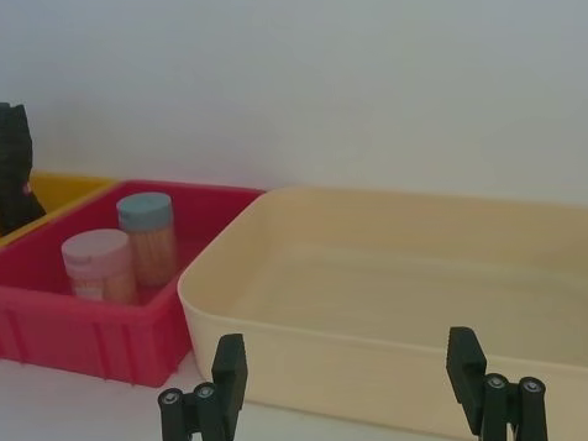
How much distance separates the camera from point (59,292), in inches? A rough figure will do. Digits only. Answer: 17
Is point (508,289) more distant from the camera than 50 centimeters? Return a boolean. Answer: false
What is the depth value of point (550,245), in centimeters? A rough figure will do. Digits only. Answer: 40
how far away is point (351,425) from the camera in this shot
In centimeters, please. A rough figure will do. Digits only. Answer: 28
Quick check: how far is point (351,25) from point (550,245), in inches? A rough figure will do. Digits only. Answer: 10
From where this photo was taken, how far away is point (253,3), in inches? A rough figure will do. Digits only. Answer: 18
